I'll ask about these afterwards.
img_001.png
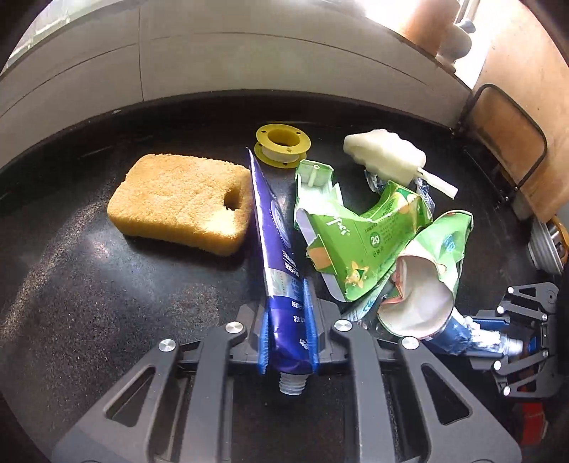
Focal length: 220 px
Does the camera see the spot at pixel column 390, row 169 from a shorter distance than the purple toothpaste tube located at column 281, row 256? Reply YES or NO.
NO.

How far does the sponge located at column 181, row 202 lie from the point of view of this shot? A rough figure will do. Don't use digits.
One hundred twenty-five millimetres.

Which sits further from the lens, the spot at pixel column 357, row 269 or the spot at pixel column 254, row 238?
The spot at pixel column 254, row 238.

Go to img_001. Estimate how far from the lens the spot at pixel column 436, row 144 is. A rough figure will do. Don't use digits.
Three hundred eighty-five millimetres.

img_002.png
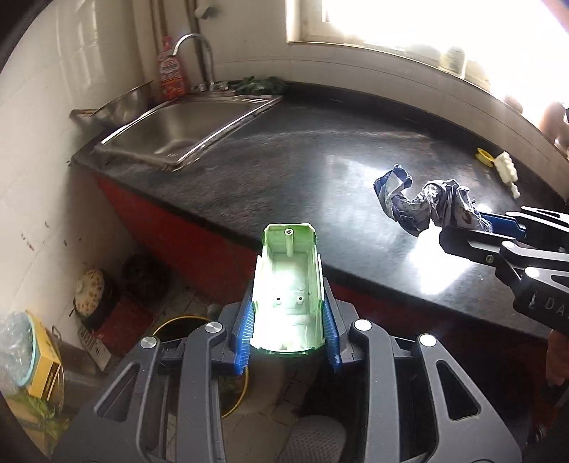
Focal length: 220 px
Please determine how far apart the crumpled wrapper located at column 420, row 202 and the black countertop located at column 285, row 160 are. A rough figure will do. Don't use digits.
Two hundred forty-seven millimetres.

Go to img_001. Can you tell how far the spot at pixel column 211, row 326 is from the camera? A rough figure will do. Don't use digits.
One hundred fifteen millimetres.

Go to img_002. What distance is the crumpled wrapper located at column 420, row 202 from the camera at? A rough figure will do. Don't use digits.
One hundred five millimetres.

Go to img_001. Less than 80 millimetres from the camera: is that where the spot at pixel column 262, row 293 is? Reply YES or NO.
NO.

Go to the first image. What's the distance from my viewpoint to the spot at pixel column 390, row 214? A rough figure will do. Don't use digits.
One hundred thirty-five millimetres.

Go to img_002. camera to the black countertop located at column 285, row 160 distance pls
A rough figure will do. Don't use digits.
Three hundred twenty-one millimetres.

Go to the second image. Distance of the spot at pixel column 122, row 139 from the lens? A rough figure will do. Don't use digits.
Five hundred twenty-four millimetres.

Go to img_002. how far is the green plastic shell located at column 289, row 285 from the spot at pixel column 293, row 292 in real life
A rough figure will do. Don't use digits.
Five millimetres.

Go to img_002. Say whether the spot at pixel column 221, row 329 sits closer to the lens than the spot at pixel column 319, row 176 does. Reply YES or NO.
YES.

